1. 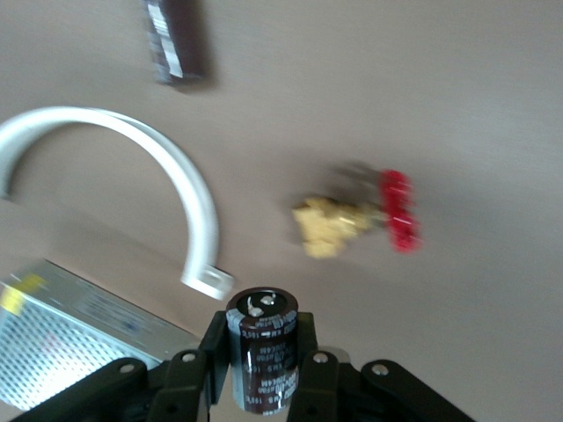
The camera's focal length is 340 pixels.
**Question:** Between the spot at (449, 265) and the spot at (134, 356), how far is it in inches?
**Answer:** approximately 9.2 in

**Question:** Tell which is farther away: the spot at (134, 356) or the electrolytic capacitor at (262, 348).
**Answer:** the spot at (134, 356)

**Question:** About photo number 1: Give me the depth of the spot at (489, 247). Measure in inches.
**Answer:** approximately 9.5 in

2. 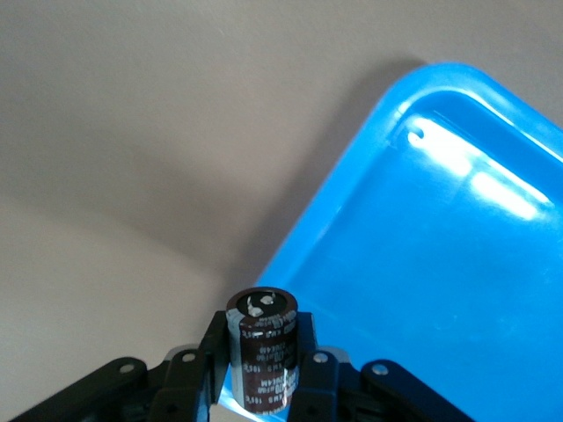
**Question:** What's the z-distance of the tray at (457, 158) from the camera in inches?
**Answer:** approximately 8.0 in

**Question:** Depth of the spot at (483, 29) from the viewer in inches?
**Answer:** approximately 7.2 in

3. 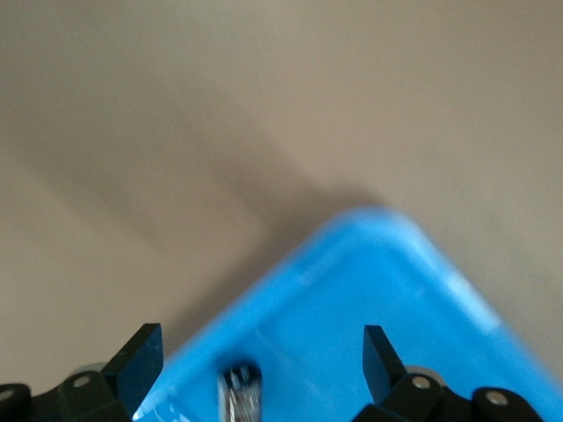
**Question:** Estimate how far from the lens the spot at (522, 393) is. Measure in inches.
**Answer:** approximately 8.4 in

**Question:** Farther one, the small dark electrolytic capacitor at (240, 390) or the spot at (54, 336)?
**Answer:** the spot at (54, 336)

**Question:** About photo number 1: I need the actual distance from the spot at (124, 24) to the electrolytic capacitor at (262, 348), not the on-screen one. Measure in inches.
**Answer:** approximately 8.2 in

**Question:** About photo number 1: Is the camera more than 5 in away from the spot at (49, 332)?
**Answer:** yep

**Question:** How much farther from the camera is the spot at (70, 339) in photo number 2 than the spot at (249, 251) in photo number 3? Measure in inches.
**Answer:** 1.5 in

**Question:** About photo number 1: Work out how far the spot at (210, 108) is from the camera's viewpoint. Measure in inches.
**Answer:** approximately 8.7 in

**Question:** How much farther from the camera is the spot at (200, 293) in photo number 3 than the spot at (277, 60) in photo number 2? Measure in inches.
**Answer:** 1.6 in

